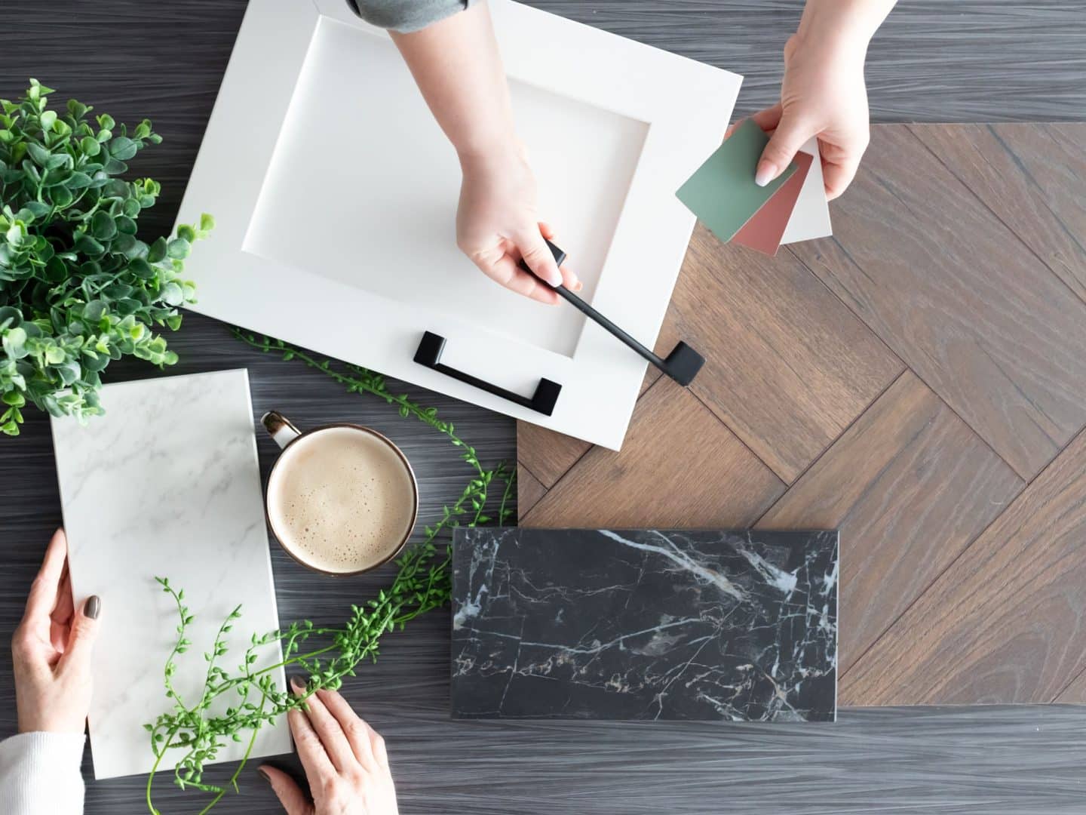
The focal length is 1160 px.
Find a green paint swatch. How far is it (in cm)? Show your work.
Location: (731, 182)
Edge pixels: (706, 225), (762, 130)
Size in pixels = √((762 - 706)² + (225 - 130)²) = 110 px
Actual size ≈ 7.5 cm
Distance = focal length × actual size / size in pixels = 1160 × 7.5 / 110 = 79.1 cm
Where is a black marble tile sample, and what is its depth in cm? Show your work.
Location: (644, 625)
Edge pixels: (455, 622), (836, 625)
Size in pixels = √((836 - 455)² + (625 - 622)²) = 381 px
Actual size ≈ 28.9 cm
Distance = focal length × actual size / size in pixels = 1160 × 28.9 / 381 = 88.0 cm
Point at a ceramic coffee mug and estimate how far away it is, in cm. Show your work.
Location: (339, 496)
Edge pixels: (263, 417), (395, 555)
Size in pixels = √((395 - 263)² + (555 - 417)²) = 191 px
Actual size ≈ 14.2 cm
Distance = focal length × actual size / size in pixels = 1160 × 14.2 / 191 = 86.2 cm
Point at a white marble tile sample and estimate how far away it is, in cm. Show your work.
Location: (176, 533)
Edge pixels: (160, 768), (170, 377)
Size in pixels = √((170 - 160)² + (768 - 377)²) = 391 px
Actual size ≈ 29.7 cm
Distance = focal length × actual size / size in pixels = 1160 × 29.7 / 391 = 88.1 cm
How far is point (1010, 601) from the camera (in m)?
0.907
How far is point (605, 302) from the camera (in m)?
0.880
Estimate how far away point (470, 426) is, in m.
0.902
